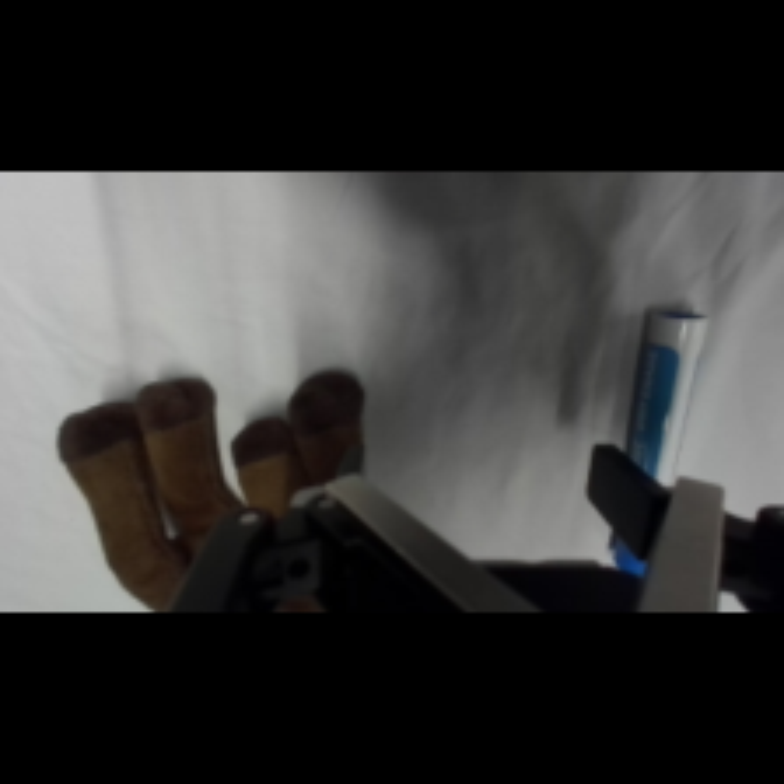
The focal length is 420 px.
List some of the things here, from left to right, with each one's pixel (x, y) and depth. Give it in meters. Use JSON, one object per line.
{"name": "brown sock", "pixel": [103, 449], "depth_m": 0.172}
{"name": "brown sock", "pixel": [176, 418], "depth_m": 0.180}
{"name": "brown sock", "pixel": [267, 467], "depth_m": 0.179}
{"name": "brown sock", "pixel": [327, 407], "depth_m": 0.179}
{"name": "blue and white marker", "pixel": [673, 341], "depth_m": 0.167}

